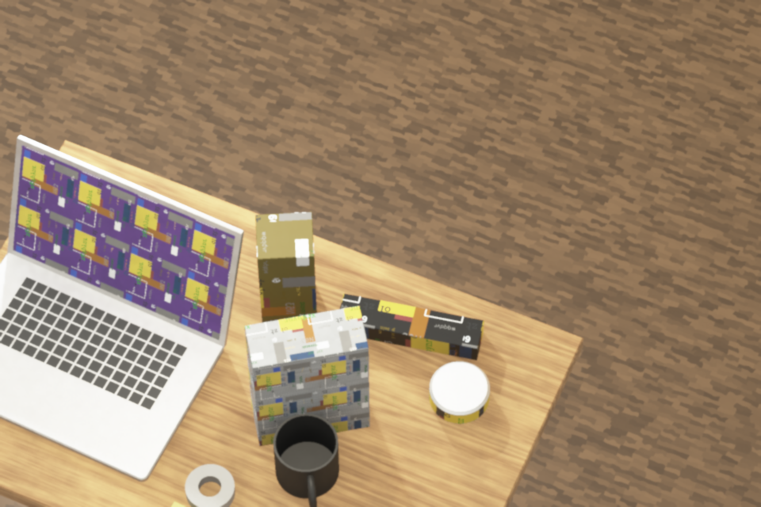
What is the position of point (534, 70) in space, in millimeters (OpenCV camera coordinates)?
(290, -344, 5462)

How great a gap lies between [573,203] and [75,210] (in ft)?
4.770

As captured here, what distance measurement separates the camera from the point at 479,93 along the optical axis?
5.437 m

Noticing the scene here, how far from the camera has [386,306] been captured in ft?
13.533

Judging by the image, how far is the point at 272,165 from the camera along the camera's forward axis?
5358mm

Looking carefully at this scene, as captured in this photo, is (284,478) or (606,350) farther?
(606,350)

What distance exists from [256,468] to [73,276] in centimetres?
40.1

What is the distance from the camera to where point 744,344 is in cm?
516.5

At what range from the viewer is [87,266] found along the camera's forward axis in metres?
4.145

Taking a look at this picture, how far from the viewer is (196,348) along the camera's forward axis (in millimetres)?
4120

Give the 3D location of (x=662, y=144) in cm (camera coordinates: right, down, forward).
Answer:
(52.3, -20.2, 537.8)

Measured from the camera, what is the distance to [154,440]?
4.047 m

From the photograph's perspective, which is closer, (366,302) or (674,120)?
(366,302)

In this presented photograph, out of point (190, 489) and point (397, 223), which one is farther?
point (397, 223)

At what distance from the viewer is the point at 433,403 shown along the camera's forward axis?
406.1 cm

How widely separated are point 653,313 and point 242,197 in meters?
0.782

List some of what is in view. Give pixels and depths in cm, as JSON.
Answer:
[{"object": "mug", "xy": [306, 456], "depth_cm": 404.2}]

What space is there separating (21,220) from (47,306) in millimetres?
129
